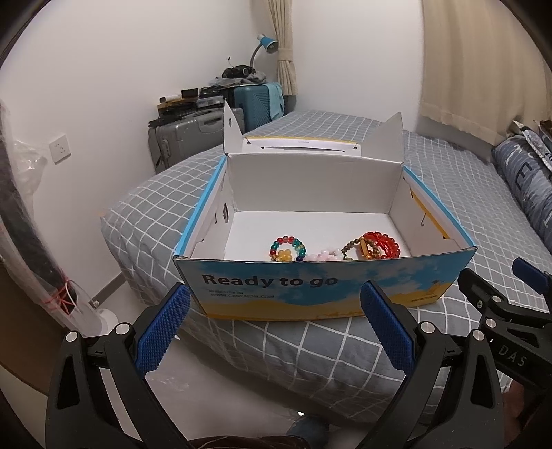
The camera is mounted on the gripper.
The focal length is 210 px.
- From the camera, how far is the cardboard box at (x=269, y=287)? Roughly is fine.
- 19 cm.
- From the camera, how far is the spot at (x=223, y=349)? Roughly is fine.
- 35 cm.
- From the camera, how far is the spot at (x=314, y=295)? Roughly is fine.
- 20 cm.
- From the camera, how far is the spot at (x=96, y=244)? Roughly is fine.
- 74 cm.
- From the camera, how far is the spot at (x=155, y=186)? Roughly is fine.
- 50 cm.
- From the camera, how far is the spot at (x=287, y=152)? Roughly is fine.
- 34 cm.
